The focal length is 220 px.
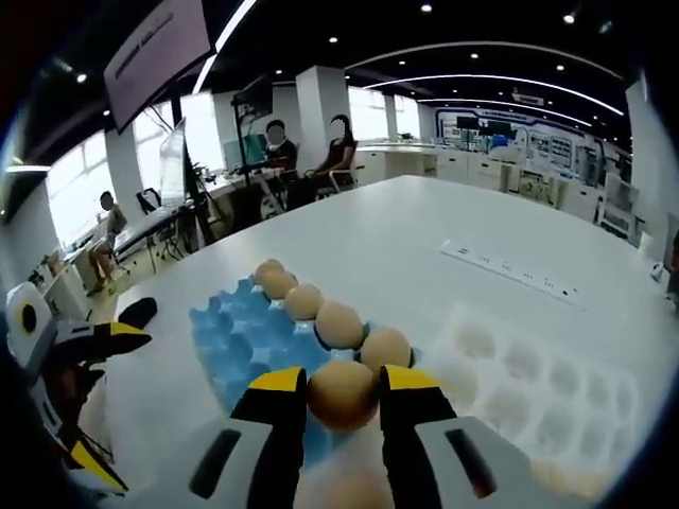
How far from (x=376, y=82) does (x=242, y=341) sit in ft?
21.311

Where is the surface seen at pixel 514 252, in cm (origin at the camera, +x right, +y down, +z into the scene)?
(32.6, -1.9, 33.6)

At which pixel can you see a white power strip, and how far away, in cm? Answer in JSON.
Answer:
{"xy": [510, 270], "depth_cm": 29.3}

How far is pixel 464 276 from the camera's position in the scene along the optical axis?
301mm

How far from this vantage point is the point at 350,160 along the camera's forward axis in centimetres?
216.4

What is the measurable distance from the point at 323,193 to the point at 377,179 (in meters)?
1.261

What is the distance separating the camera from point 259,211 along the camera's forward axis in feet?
7.122

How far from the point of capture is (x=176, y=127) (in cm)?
43.7

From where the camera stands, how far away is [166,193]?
1.932 feet

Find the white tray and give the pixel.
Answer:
(529, 392)

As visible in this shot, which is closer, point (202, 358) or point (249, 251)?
point (202, 358)

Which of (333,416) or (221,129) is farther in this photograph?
(221,129)

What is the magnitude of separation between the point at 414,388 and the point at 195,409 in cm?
21.6

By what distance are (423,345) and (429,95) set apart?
25.259 ft

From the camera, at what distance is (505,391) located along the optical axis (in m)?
0.118

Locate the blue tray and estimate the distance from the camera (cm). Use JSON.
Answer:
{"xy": [238, 334], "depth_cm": 19.6}

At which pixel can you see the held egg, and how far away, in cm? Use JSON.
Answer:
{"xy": [343, 395], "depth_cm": 9.5}

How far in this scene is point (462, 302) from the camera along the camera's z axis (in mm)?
256

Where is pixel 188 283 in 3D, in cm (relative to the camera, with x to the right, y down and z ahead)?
(-30.0, 4.0, 36.1)

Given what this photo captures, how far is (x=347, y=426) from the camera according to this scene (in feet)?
0.312

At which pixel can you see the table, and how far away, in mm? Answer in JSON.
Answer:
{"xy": [403, 228], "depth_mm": 465}

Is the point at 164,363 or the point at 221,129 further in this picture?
the point at 221,129
